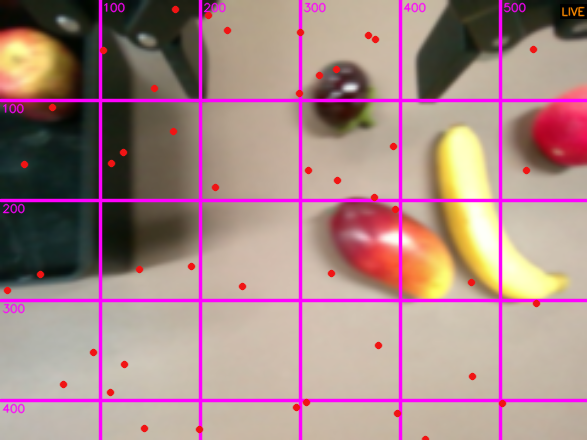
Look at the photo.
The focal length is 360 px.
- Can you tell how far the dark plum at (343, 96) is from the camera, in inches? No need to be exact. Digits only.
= 13
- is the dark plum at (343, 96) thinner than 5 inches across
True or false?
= true
